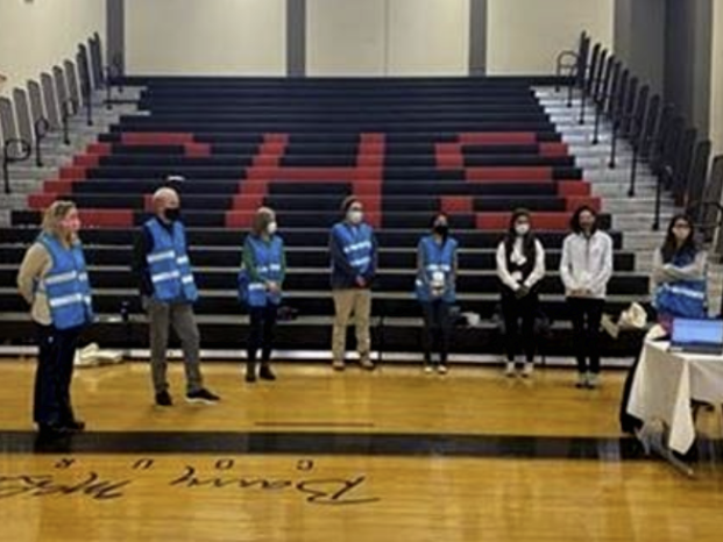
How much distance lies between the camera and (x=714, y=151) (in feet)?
47.9

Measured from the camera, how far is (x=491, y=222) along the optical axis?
1120cm

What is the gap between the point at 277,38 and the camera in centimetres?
1808

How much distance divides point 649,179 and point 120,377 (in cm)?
726

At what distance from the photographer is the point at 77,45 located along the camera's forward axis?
16.9 metres

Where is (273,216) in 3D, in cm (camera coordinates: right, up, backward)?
(-73, 45, -814)

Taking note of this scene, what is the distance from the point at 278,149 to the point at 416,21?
548 cm

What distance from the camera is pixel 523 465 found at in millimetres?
5268

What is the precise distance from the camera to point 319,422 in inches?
248

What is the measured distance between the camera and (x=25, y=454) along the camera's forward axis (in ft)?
17.6

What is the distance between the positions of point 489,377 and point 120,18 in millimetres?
12433

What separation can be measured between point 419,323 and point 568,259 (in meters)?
1.90

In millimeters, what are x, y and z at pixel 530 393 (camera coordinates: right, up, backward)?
(1278, -930, -7484)

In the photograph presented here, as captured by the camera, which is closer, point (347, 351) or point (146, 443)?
point (146, 443)

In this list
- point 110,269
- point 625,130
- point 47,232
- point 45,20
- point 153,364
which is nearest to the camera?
point 47,232

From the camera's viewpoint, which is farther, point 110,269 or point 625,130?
point 625,130

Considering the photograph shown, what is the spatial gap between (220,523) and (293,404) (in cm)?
273

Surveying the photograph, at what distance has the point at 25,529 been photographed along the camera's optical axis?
4.09 m

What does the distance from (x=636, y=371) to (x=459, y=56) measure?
1312cm

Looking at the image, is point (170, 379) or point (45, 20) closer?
point (170, 379)

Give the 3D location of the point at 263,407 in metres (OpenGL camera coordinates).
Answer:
(-0.67, -0.94, -6.78)

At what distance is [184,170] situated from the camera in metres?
12.9

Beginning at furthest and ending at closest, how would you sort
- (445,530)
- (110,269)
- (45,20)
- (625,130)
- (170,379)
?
1. (45,20)
2. (625,130)
3. (110,269)
4. (170,379)
5. (445,530)
